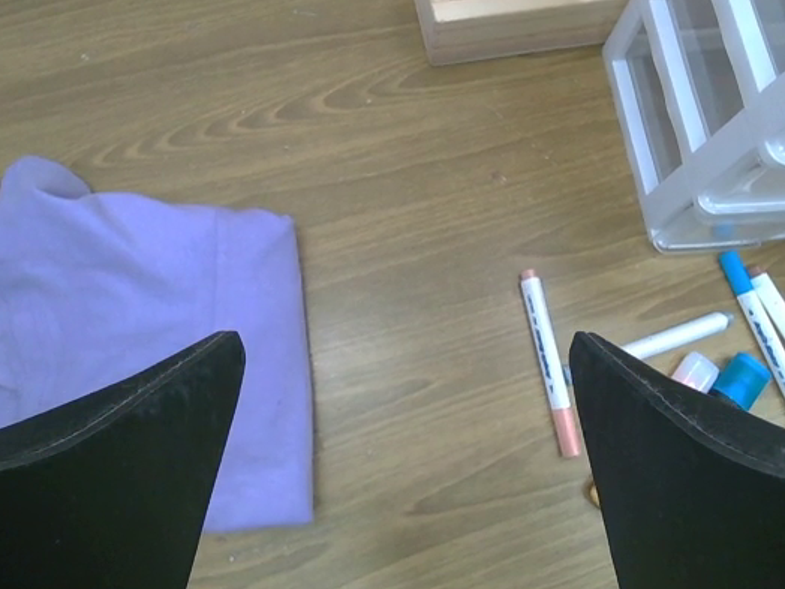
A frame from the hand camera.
If the robot picked up the purple cloth at column 104, row 282, it would carry it to the pink-ended white pen at column 564, row 417 by moving it to the right in the frame.
The answer for where the purple cloth at column 104, row 282 is vertically in the image relative to the pink-ended white pen at column 564, row 417 is up.
